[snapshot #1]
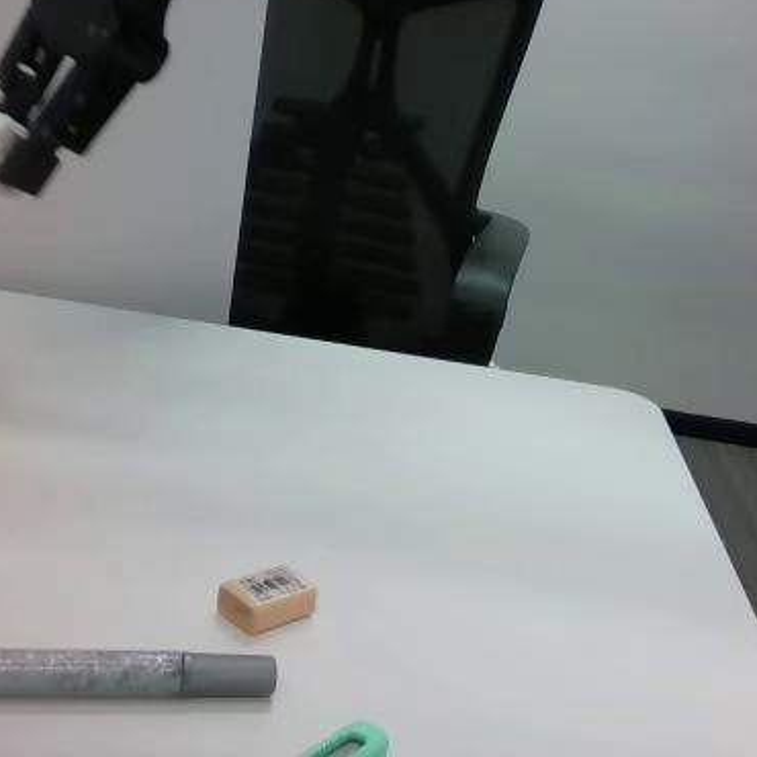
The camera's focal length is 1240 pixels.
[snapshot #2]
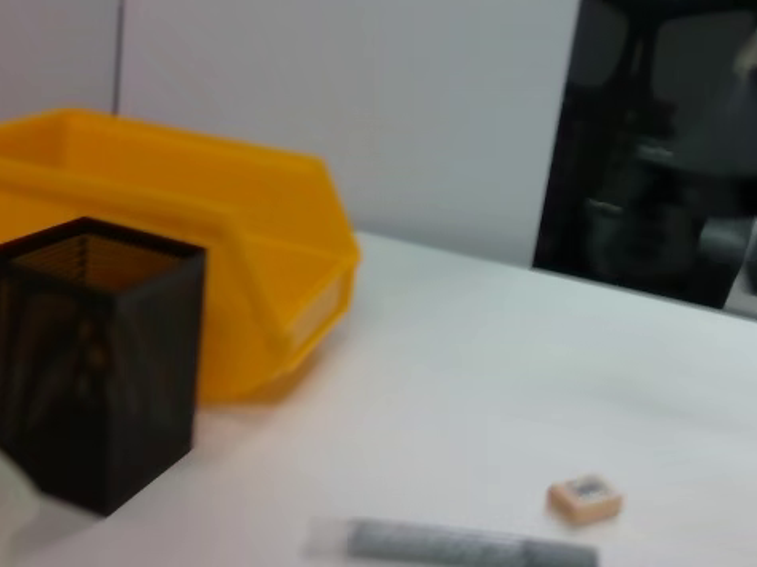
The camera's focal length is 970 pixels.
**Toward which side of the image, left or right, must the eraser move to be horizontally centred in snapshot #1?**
right

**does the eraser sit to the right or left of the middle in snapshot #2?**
right

